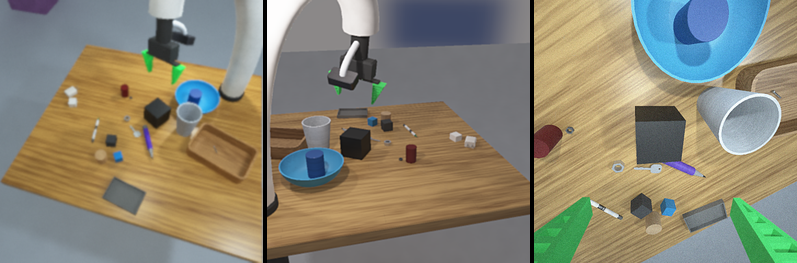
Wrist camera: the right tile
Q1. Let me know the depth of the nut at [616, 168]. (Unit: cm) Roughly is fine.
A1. Roughly 28 cm.

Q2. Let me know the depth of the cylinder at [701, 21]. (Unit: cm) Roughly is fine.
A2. Roughly 15 cm.

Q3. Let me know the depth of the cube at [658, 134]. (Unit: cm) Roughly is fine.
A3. Roughly 20 cm.

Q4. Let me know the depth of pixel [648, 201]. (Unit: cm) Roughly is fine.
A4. Roughly 32 cm.

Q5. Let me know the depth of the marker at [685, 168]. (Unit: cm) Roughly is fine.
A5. Roughly 29 cm.

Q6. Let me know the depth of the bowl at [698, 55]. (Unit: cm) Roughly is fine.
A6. Roughly 22 cm.

